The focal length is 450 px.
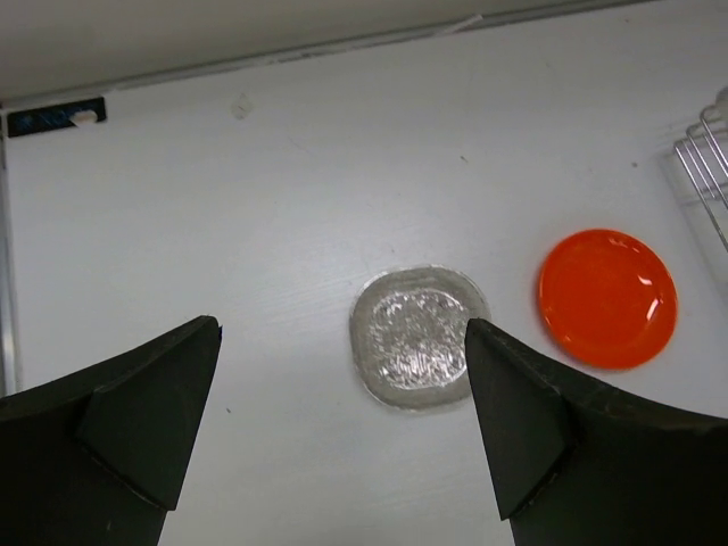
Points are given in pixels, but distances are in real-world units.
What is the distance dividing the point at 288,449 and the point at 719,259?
1.704 ft

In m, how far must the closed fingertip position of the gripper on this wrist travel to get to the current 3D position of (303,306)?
0.324

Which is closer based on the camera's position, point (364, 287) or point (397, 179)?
point (364, 287)

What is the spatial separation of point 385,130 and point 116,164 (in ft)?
1.003

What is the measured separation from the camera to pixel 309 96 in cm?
52.5

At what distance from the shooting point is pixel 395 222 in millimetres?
494

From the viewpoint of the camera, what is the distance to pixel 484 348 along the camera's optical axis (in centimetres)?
12.7

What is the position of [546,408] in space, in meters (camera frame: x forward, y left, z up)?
(0.084, -0.036, -0.025)

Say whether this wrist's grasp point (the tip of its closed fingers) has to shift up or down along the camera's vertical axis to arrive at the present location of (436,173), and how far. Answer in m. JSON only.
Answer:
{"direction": "up", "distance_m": 0.135}

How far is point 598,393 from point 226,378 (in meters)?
0.414

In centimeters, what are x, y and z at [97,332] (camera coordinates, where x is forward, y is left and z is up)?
(45.4, 26.5, -5.7)

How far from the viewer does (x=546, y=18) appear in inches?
22.35

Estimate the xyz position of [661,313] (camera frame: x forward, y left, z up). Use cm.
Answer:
(47.5, -32.9, -3.9)

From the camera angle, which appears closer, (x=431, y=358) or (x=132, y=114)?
(x=431, y=358)

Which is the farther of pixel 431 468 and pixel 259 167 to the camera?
pixel 259 167

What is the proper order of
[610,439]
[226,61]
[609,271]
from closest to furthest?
[610,439], [609,271], [226,61]

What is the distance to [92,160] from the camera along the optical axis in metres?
0.496

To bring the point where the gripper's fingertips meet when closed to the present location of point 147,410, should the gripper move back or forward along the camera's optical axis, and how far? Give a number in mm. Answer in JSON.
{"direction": "back", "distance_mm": 47}

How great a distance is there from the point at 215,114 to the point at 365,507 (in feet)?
1.488

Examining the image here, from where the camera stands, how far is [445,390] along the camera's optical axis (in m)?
0.454

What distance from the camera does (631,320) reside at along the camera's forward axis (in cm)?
47.5

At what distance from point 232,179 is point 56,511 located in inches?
18.03

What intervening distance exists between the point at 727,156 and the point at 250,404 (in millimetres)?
620

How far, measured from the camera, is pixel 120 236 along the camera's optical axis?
0.478m

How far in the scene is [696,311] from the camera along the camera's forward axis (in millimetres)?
487

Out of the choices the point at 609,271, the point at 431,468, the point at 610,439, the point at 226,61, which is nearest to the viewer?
the point at 610,439

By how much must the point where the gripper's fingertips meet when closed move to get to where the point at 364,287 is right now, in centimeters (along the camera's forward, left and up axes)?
(32.4, -1.5, 0.6)
